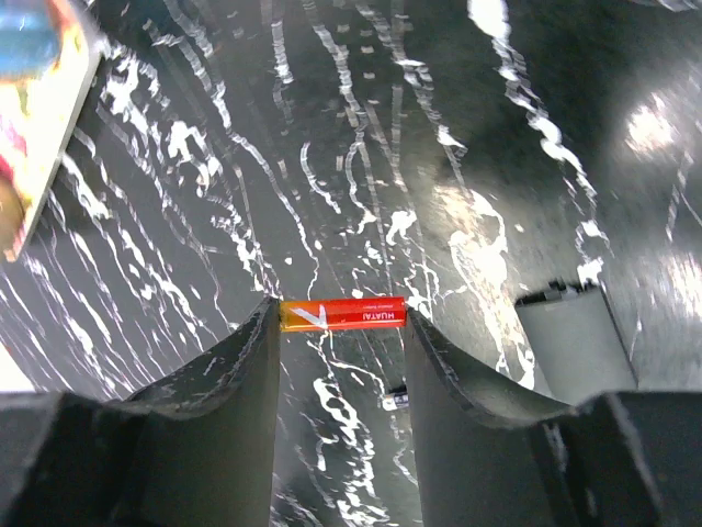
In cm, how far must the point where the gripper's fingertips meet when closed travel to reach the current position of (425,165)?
9.0

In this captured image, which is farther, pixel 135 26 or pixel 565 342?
pixel 135 26

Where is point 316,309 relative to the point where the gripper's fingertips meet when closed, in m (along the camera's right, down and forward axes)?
(-0.011, -0.006, -0.008)

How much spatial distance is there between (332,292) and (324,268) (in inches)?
0.63

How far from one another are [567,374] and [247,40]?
22.8 cm

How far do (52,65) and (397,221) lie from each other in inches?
8.83

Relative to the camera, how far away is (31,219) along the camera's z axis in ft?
1.249

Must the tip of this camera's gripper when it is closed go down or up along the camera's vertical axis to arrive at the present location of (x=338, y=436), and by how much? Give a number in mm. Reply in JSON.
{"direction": "down", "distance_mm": 105}

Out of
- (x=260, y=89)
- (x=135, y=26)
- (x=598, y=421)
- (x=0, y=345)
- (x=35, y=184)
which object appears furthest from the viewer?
(x=0, y=345)

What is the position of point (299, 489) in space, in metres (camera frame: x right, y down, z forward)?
(-0.008, 0.031, 0.061)

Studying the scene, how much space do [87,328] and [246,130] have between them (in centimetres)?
32.8

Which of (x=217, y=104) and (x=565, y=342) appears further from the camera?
(x=217, y=104)

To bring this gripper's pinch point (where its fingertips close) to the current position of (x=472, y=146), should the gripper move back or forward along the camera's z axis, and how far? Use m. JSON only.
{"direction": "forward", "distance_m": 0.037}

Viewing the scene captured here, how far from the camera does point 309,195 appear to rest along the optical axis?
0.237 meters

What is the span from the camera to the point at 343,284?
0.828 ft

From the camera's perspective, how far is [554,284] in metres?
0.194

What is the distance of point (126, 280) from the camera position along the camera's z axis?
0.365 metres

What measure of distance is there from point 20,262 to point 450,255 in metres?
0.467

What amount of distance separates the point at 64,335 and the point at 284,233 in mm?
371

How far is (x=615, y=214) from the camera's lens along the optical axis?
17.1 centimetres

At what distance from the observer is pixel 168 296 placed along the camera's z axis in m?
0.345

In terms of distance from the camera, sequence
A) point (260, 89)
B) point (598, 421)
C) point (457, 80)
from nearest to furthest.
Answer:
1. point (598, 421)
2. point (457, 80)
3. point (260, 89)

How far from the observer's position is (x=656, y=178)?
6.26 inches

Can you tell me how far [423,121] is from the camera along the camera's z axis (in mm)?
191

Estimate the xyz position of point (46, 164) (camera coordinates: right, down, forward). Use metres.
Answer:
(-0.247, -0.083, 0.339)

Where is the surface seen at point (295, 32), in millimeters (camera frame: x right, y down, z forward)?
(-28, -111, 201)
